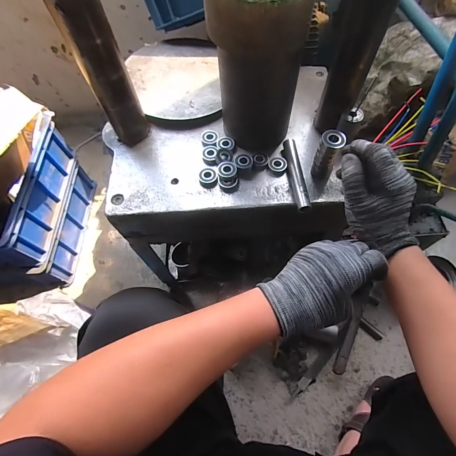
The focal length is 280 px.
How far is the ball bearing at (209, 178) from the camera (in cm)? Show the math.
Edges: (208, 167), (208, 188)
Physical size ≈ 3.7 cm
Apparent size = 188 - 167 = 21 px
Depth = focal length * physical size / apparent size = 280 * 3.7 / 21 = 49.3 cm
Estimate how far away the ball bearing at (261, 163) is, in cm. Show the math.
Edges: (260, 153), (260, 170)
Physical size ≈ 3.2 cm
Apparent size = 170 - 153 = 17 px
Depth = focal length * physical size / apparent size = 280 * 3.2 / 17 = 52.7 cm
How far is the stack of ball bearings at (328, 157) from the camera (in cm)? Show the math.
Edges: (338, 130), (314, 178)
Physical size ≈ 9.4 cm
Apparent size = sqrt((338 - 314)^2 + (178 - 130)^2) = 54 px
Depth = focal length * physical size / apparent size = 280 * 9.4 / 54 = 48.7 cm
